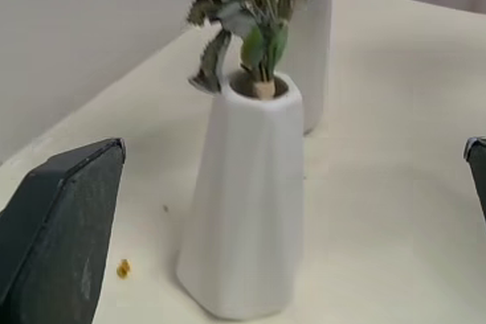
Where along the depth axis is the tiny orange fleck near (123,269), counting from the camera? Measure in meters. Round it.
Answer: Estimated at 0.33 meters.
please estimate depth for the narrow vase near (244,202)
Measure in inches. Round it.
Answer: It's about 11 inches away.
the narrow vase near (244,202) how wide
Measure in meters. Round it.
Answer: I'd say 0.06 meters.
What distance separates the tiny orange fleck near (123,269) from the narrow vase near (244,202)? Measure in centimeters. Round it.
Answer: 11 centimeters or so.
